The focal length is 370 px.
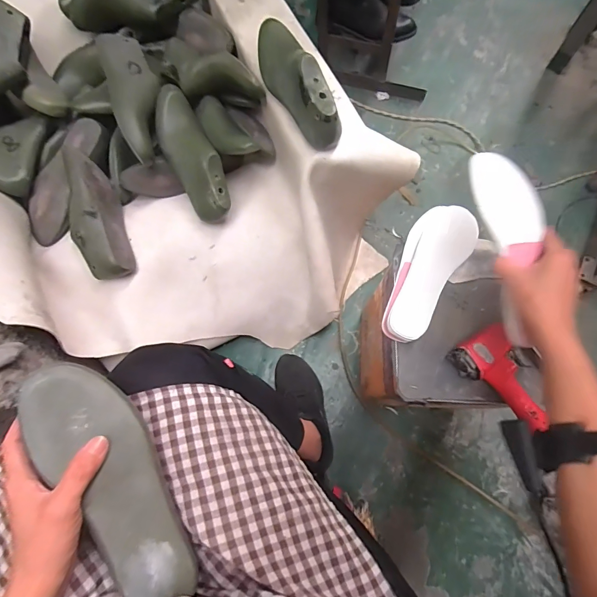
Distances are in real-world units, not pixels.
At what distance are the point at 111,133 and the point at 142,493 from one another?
2.301 ft

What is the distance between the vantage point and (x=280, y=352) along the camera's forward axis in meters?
0.906

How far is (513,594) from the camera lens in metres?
0.756

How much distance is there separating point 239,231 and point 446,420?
635 mm

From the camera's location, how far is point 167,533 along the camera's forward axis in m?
0.355

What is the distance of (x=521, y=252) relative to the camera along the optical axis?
0.442 m

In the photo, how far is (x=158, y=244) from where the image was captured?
762 mm

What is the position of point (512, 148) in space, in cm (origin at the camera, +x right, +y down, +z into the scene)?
(63.7, -44.5, 105.0)

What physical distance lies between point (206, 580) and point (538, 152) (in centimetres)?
124.9

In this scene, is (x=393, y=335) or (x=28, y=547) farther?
(x=393, y=335)

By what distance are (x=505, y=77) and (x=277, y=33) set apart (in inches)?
34.58

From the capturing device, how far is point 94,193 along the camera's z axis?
0.700 meters

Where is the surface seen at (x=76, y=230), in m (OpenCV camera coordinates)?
(-0.407, -0.125, 0.715)

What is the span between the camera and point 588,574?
0.284 meters

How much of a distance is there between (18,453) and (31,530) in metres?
0.068

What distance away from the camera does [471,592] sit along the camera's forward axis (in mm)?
747

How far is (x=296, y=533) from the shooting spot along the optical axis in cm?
37.7

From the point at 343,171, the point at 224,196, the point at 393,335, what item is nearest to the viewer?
the point at 393,335

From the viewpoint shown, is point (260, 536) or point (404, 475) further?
point (404, 475)

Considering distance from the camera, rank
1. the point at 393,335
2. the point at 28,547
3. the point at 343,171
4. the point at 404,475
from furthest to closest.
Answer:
the point at 404,475 → the point at 343,171 → the point at 393,335 → the point at 28,547

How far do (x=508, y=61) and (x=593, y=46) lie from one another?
0.310 meters

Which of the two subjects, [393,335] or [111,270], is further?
[111,270]

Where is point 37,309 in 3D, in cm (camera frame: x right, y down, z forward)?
(-40.2, 1.7, 60.5)
